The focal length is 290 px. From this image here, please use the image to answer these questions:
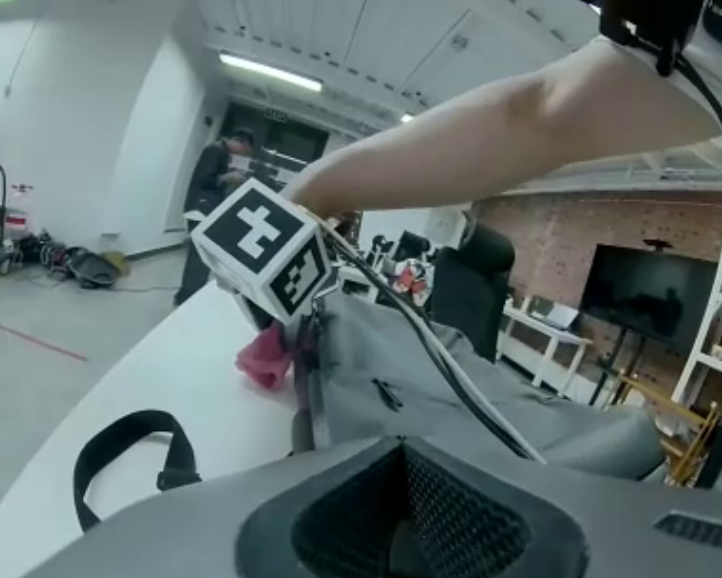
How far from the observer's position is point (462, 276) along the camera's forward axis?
2.866 feet

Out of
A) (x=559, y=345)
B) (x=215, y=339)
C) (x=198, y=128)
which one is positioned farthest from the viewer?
(x=198, y=128)

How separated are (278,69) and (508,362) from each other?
448.1 centimetres

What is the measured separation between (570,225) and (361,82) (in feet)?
10.473

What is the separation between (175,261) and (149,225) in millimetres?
581

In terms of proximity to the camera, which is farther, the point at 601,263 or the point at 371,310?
the point at 601,263

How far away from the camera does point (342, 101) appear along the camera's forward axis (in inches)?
149.13

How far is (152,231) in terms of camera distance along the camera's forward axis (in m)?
3.330

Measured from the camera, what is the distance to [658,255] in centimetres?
170.4

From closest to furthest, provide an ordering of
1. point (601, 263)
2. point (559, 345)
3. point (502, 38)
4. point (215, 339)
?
point (215, 339), point (502, 38), point (601, 263), point (559, 345)

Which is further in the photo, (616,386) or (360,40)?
(360,40)

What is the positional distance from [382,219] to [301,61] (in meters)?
2.758

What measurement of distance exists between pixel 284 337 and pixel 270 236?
0.526 feet

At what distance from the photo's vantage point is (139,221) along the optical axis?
292.8 cm

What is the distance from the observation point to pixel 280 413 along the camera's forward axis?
29.7 cm

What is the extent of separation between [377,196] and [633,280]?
2911 millimetres

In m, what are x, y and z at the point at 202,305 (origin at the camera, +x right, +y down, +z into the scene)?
(-0.301, 0.029, 0.518)

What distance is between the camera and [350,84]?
3.111 metres

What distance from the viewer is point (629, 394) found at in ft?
6.131

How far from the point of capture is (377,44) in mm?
2410

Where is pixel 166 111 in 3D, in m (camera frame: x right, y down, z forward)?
(-2.215, -1.971, 2.672)

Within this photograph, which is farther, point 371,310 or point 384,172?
point 371,310

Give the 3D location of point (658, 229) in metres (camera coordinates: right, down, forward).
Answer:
(2.923, -0.635, 1.962)
